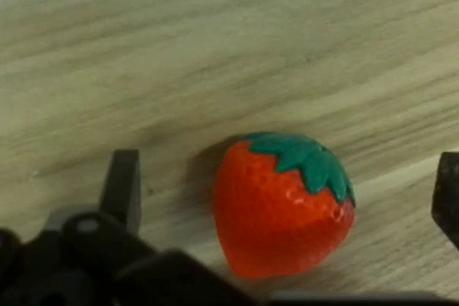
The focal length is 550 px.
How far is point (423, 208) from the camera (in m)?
0.226
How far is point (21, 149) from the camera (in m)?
0.182
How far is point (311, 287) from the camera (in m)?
0.222
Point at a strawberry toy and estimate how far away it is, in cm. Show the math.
Position in the image: (284, 206)
Endpoints: (276, 132), (291, 274)
Span in pixels = sqrt((291 - 276)**2 + (274 - 132)**2) = 143 px
Actual span ~ 4.5 cm
Distance from the camera = focal length * actual span / span in pixels = 550 * 4.5 / 143 = 17.3 cm
